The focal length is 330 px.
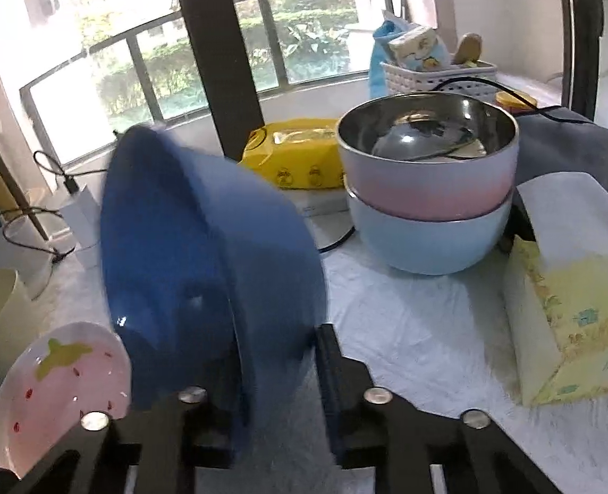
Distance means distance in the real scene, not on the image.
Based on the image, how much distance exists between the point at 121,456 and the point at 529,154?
0.307 metres

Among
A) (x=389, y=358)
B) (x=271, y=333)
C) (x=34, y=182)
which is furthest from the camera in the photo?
(x=34, y=182)

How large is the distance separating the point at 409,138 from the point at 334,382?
0.179 metres

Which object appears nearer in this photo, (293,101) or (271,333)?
(271,333)

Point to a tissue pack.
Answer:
(585, 293)

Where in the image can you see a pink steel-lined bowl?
(429, 155)

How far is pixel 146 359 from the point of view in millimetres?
147

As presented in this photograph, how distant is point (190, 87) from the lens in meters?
1.592

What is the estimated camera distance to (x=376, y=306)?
210 millimetres

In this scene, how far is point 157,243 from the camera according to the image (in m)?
0.159

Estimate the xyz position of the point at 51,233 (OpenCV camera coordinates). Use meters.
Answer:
(-0.362, -0.020, 0.370)

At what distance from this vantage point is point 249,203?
0.329 feet

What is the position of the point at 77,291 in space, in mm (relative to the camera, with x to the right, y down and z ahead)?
(-234, 47, 280)

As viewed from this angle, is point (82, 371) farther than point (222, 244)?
Yes

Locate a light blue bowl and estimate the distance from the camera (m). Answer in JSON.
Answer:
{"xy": [429, 240], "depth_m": 0.172}

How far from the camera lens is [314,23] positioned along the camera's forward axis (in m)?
1.576

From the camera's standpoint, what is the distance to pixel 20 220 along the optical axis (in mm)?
301

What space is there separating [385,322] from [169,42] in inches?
71.62

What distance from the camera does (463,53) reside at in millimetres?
259

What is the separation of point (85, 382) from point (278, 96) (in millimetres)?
1787
